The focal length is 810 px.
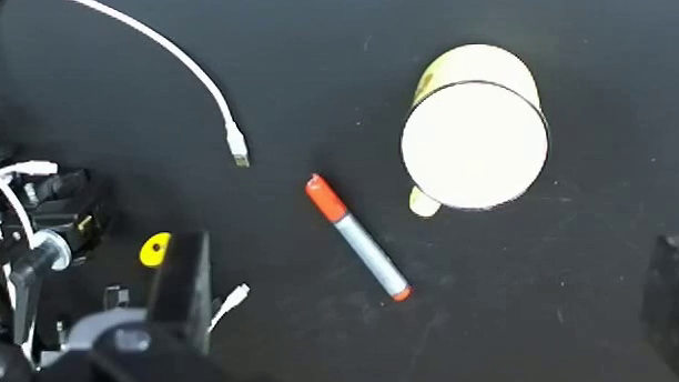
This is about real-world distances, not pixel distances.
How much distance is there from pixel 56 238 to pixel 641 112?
1.465 feet

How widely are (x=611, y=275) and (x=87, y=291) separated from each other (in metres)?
0.48

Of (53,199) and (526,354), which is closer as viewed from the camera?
(53,199)

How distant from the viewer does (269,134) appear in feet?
2.18

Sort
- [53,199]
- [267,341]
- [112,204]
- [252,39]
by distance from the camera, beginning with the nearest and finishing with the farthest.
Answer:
[252,39] < [53,199] < [112,204] < [267,341]

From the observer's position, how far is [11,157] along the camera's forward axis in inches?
27.80

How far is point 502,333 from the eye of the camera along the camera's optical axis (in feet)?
2.38

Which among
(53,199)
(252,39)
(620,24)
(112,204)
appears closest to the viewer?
(620,24)

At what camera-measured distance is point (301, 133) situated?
65.7 centimetres

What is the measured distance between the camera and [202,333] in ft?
0.44

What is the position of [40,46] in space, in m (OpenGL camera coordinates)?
(-0.247, 0.120, -0.655)

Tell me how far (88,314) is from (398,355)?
0.31 metres

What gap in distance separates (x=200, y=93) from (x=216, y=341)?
261 mm

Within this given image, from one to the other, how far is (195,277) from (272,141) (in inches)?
20.95

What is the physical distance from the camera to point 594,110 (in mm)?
611

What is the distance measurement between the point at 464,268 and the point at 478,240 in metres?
0.03

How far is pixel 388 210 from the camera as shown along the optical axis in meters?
0.68

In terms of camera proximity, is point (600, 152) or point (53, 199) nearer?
point (600, 152)

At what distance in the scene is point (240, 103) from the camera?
0.65 meters

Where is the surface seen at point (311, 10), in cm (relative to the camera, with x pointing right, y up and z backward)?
(-2.2, 13.5, -60.5)

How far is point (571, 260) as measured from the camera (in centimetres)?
67.8

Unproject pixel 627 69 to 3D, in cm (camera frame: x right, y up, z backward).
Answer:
(20.3, 8.7, -59.3)
